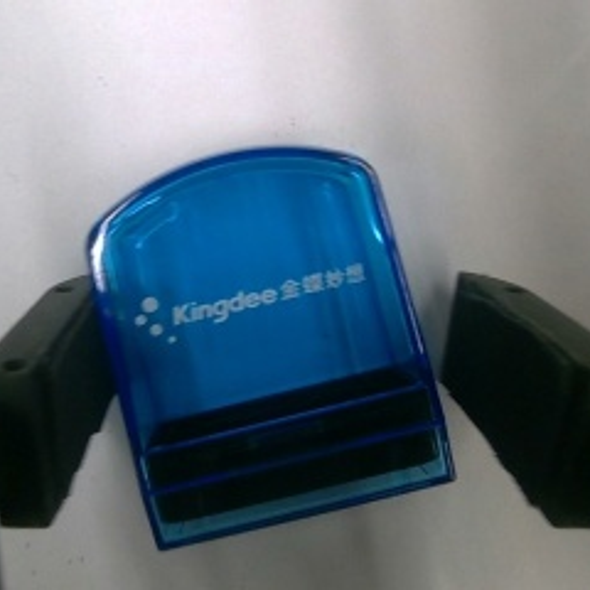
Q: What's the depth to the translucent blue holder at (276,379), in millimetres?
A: 94
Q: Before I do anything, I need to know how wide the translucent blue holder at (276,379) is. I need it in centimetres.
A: 5.1
